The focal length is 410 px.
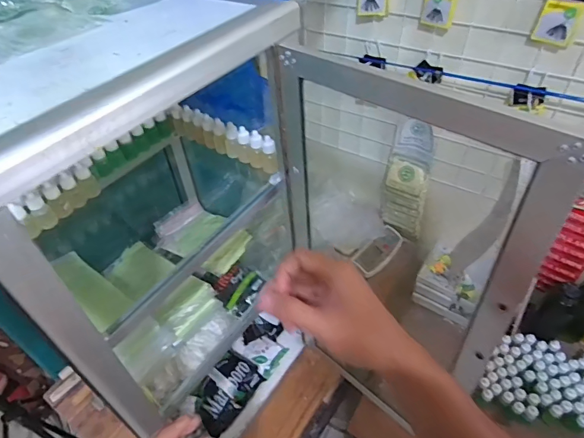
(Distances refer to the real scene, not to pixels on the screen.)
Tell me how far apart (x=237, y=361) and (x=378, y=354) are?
46.1 cm

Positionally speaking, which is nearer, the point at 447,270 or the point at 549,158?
the point at 549,158

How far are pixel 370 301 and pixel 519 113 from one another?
21.10 inches

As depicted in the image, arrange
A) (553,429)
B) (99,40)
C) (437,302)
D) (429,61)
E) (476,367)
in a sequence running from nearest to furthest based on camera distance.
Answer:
(99,40)
(476,367)
(429,61)
(553,429)
(437,302)

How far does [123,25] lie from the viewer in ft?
1.291

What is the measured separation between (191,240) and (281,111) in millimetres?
377

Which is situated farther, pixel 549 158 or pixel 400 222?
pixel 400 222

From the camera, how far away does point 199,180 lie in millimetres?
785

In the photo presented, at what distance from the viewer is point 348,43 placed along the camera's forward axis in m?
0.812

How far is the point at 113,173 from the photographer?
59.2 cm

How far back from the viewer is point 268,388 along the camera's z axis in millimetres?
786

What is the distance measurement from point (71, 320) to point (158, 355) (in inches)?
11.13

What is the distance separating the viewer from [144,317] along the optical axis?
0.563 m

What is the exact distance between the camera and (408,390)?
1.241ft

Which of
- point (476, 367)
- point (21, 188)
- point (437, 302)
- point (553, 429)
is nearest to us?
point (21, 188)

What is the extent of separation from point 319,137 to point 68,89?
2.515 ft

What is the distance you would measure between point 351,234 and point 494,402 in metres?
0.438

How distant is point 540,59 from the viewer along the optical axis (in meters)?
0.669

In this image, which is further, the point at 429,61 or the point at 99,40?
the point at 429,61

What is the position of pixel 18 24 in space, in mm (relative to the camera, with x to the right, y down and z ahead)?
(-283, -202, 394)

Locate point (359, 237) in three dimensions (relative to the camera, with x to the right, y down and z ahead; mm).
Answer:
(160, 40, 993)

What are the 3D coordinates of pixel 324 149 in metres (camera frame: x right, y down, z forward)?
(0.081, -0.182, 1.041)

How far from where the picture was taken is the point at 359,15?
2.449 ft
